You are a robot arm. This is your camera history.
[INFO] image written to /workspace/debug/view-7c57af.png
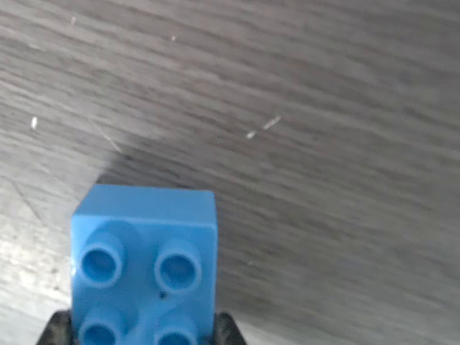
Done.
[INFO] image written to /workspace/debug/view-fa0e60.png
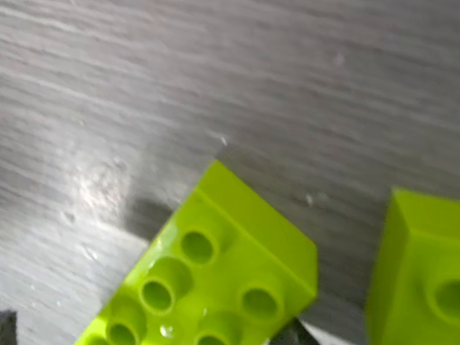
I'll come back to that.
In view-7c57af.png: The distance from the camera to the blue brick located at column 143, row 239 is 8.0 cm.
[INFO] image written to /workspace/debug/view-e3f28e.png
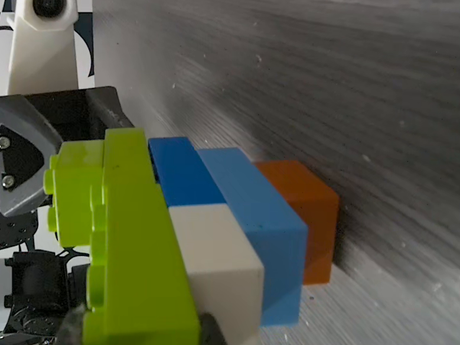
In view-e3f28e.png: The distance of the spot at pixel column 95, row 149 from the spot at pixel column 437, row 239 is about 11.6 cm.
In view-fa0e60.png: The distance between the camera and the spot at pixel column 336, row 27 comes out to 8.8 cm.
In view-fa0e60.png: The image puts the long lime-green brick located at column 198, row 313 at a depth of 9.7 cm.
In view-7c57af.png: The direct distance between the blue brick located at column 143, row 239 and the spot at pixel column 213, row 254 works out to 1.4 cm.
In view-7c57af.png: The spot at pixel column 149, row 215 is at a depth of 8.2 cm.
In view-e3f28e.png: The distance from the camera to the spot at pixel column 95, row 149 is 15.5 cm.
